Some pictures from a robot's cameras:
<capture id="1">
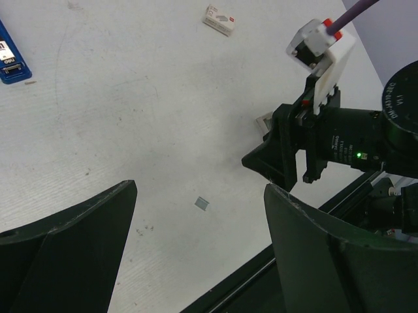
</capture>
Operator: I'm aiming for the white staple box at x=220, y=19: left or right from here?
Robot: Right.
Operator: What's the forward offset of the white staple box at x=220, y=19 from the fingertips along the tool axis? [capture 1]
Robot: 37.7 cm.
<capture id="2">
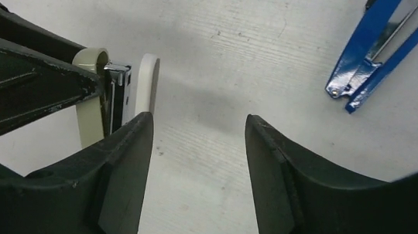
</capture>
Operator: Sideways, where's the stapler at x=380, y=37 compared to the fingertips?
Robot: Right 15.6 cm.
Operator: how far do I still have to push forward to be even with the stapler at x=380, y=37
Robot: 11.8 cm.
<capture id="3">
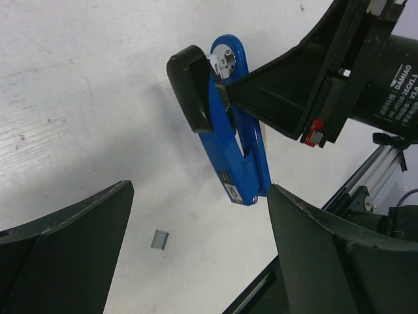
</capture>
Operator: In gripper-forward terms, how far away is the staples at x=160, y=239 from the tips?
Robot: 2.2 cm.
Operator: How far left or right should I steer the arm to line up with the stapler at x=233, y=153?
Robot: Right 2.6 cm.
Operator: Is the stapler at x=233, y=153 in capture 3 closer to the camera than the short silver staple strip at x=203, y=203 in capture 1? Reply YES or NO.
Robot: YES.
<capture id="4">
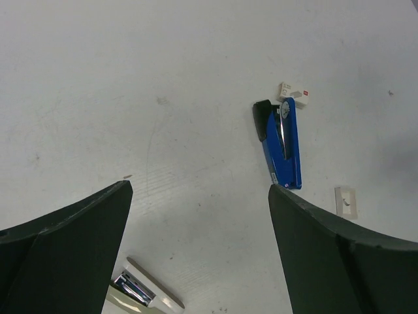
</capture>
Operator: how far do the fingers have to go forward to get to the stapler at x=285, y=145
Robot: 19.6 cm.
